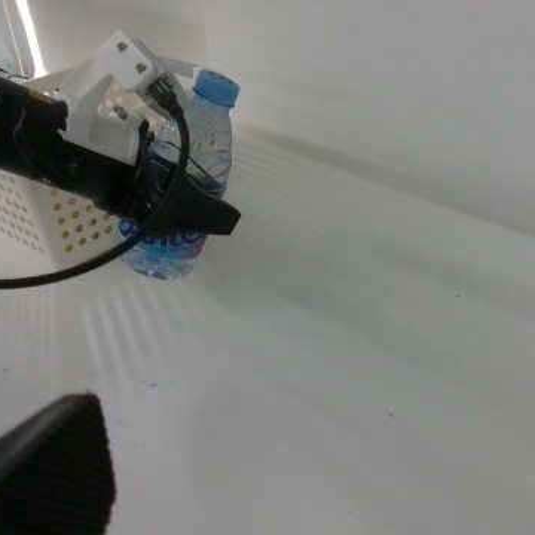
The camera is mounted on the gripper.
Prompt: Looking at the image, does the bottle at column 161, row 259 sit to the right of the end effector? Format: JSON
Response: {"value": false}

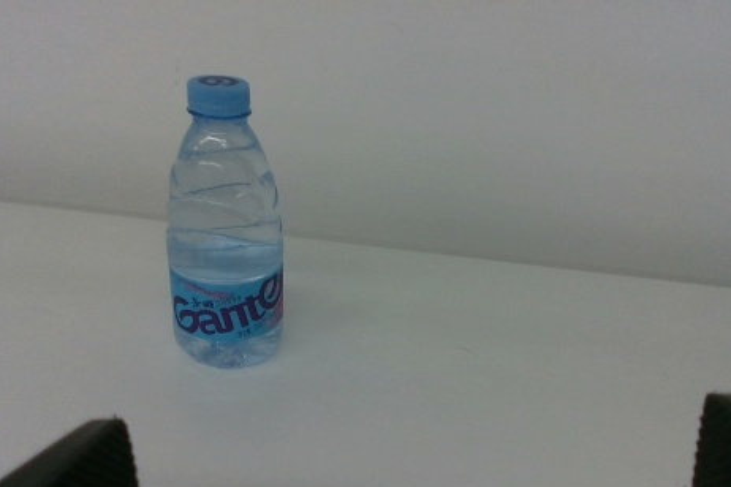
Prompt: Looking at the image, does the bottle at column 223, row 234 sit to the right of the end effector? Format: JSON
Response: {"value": false}

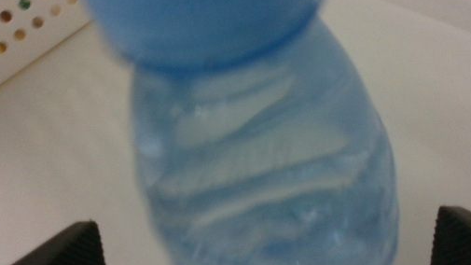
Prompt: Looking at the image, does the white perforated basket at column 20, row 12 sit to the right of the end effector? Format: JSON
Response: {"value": false}

